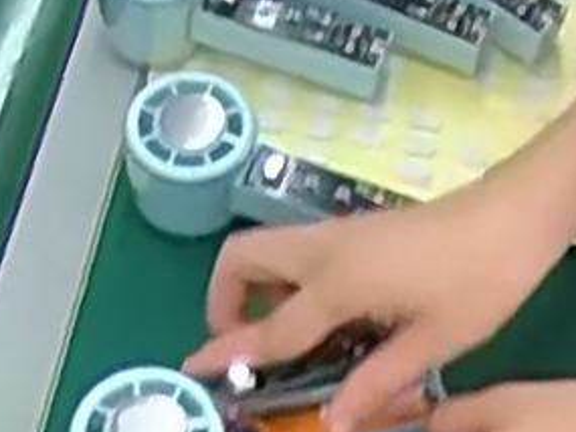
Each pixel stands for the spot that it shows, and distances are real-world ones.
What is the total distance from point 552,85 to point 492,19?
0.171ft

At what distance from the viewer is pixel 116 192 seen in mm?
649

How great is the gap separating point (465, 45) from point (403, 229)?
0.181m

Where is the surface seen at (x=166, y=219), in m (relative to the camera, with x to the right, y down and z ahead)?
(-0.056, 0.001, 0.649)

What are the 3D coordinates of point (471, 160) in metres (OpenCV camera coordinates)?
(0.091, -0.027, 0.686)

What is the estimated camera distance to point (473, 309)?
0.541 m

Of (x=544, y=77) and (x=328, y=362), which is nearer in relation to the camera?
(x=328, y=362)

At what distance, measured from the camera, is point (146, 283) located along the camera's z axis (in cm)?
65.4

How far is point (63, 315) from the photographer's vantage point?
2.120 ft

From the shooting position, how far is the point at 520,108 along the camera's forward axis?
0.716m

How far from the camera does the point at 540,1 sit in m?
0.684

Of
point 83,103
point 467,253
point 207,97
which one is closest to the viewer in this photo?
point 467,253

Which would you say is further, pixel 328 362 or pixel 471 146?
pixel 471 146

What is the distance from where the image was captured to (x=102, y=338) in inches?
25.53

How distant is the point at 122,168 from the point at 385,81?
14.2cm

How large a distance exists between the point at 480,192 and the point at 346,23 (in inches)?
6.97

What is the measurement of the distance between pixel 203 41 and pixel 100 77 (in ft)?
0.180

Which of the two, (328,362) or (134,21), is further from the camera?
(134,21)

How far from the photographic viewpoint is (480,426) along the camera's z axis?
20.97 inches

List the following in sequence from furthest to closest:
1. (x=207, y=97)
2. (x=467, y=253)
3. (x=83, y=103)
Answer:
1. (x=83, y=103)
2. (x=207, y=97)
3. (x=467, y=253)

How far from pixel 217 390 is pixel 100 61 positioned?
0.729ft

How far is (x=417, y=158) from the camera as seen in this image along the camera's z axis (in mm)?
680

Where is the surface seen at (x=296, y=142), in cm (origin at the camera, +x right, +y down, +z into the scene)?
(0.4, -3.6, 68.4)
